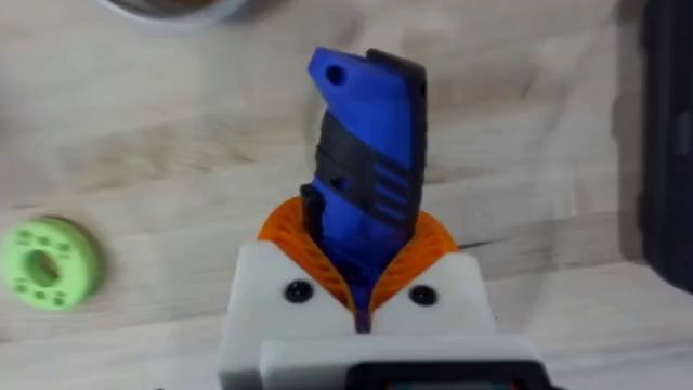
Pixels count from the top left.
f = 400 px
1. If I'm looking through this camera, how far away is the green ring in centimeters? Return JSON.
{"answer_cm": 38.7}
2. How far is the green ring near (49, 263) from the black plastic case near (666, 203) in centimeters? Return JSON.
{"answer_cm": 53.3}
